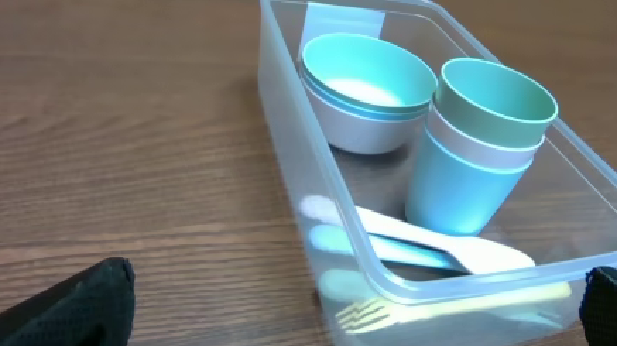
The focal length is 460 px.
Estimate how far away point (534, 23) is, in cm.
78.0
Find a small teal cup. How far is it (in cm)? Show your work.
Pixel: (459, 191)
Endpoints: (413, 174), (503, 201)
Size in pixels = √((503 - 413)² + (201 - 174)²) = 94 px
Actual size ≈ 6.2 cm
Depth = focal length × actual size / size in pixels = 460 × 6.2 / 94 = 30.3 cm
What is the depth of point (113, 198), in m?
0.299
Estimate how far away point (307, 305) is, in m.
0.272
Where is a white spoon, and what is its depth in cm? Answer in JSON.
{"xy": [487, 257], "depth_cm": 30.4}
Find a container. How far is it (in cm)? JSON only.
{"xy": [575, 218], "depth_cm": 30.1}
